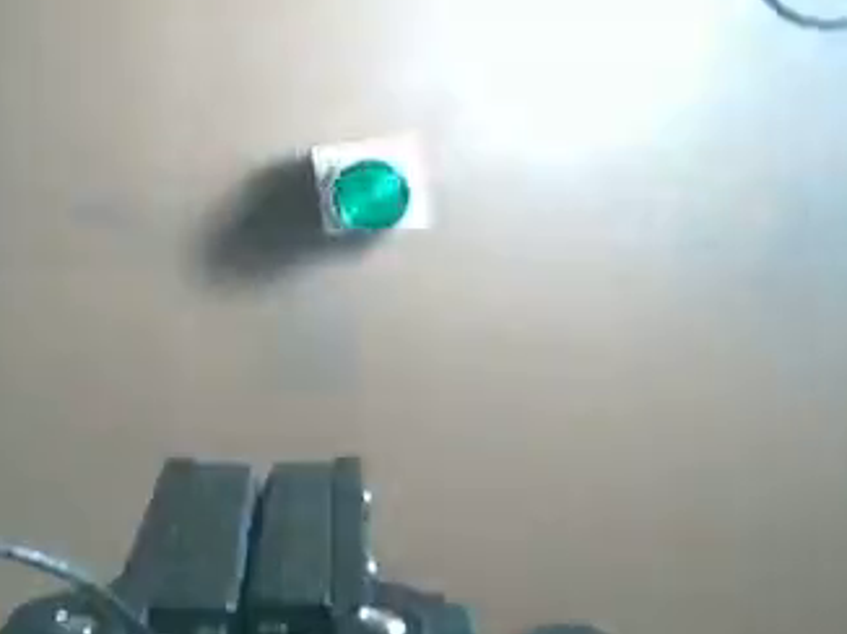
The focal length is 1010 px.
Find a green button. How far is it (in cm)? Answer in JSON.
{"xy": [367, 193], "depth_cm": 30.8}
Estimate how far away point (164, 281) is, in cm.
39.4
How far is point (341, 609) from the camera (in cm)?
10.4
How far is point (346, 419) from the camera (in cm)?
39.8
